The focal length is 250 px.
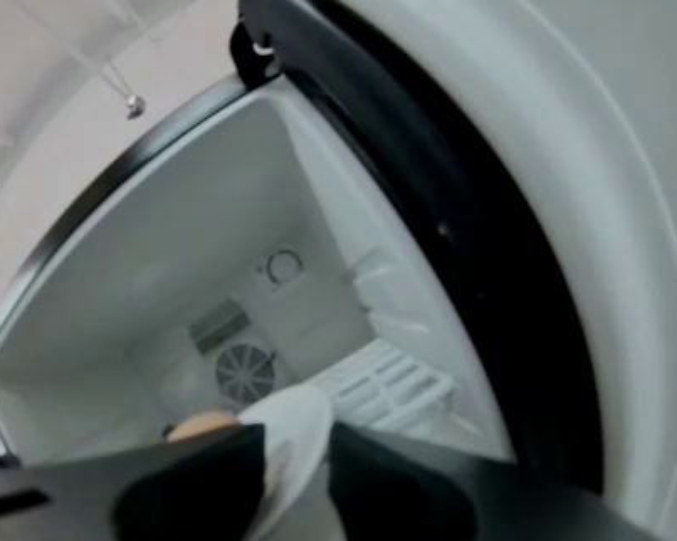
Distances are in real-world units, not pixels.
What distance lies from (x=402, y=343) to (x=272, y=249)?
0.197 m

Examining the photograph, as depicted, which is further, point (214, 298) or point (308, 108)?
point (214, 298)

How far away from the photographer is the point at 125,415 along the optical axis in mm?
226

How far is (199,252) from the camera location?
8.66 inches

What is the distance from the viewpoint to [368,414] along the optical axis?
149mm

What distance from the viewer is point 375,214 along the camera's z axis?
12.1cm

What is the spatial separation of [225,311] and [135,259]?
162 mm

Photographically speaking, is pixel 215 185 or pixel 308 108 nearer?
pixel 308 108

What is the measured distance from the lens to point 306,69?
0.088 meters

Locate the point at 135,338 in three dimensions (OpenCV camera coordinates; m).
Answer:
(-0.292, 0.093, 0.284)

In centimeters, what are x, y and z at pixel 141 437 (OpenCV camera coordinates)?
(-25.8, 22.2, 23.0)

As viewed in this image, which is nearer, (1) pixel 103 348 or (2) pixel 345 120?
(2) pixel 345 120

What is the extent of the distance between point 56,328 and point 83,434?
14.0cm

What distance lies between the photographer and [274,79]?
0.409 feet

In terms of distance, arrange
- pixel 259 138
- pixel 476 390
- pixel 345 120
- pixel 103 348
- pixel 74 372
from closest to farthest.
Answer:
pixel 345 120, pixel 476 390, pixel 259 138, pixel 74 372, pixel 103 348

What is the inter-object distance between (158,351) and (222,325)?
112mm

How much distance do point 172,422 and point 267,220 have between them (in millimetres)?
323

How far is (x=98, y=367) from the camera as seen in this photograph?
229 millimetres

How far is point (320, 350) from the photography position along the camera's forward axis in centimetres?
30.8

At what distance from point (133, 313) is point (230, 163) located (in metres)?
0.210

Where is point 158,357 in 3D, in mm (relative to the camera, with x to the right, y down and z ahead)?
(-255, 121, 291)

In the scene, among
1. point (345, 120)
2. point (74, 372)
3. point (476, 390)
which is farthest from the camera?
point (74, 372)

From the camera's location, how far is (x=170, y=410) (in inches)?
11.11
